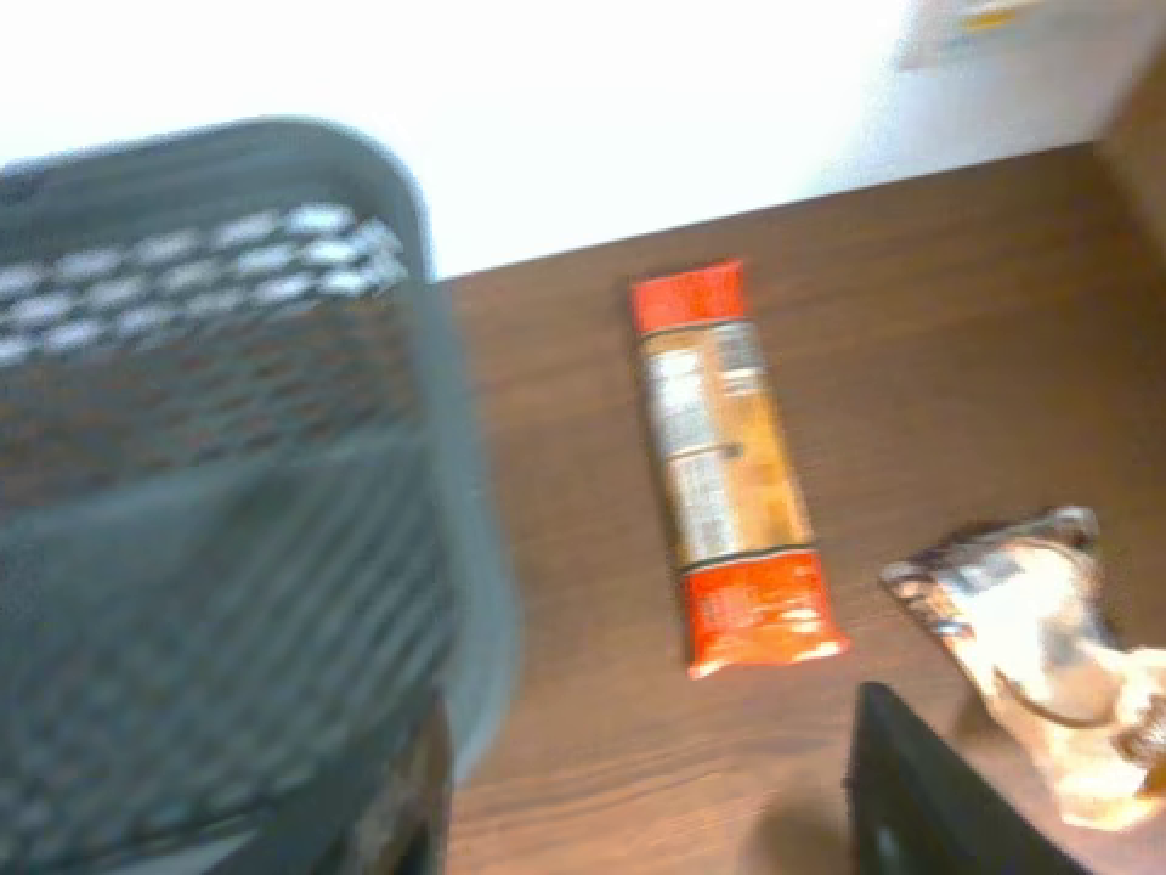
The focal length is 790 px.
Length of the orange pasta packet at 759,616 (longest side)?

Based on the photo, the length of the orange pasta packet at 759,616 is estimated at 29.9 cm.

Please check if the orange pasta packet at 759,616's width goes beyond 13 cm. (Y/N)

N

